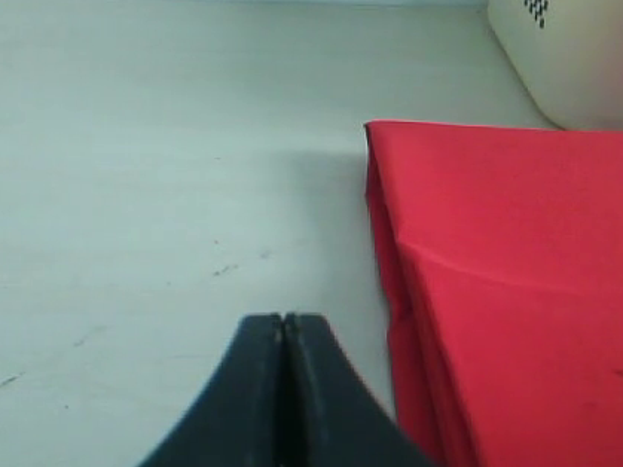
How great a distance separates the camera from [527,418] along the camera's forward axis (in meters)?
0.281

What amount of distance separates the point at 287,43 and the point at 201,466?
522 mm

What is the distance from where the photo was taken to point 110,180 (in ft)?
1.370

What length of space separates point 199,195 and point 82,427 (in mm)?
156

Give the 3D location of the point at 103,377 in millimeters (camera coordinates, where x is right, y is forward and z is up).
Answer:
(-88, 314, -60)

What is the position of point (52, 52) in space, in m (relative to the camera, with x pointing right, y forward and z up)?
(-0.194, 0.535, 0.135)

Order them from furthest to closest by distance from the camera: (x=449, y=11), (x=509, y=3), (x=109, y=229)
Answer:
1. (x=449, y=11)
2. (x=509, y=3)
3. (x=109, y=229)

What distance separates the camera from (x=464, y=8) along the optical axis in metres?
0.634

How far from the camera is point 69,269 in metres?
0.361

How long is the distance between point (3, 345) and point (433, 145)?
0.783 ft

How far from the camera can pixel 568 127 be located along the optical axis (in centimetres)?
48.1

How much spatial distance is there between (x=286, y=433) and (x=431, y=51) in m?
0.505

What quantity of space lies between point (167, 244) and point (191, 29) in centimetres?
26.2

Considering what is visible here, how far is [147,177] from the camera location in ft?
1.385

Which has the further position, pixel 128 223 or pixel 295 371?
pixel 128 223

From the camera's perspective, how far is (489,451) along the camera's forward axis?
0.876ft

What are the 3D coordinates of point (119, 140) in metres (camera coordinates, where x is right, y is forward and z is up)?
(-0.120, 0.450, 0.058)

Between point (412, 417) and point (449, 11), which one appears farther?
point (449, 11)

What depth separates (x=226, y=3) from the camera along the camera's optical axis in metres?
0.620

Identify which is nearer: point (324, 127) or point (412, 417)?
point (412, 417)

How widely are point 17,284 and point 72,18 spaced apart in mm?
310

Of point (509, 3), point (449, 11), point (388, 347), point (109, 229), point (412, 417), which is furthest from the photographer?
point (449, 11)

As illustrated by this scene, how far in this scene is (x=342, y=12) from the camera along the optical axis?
61.7cm
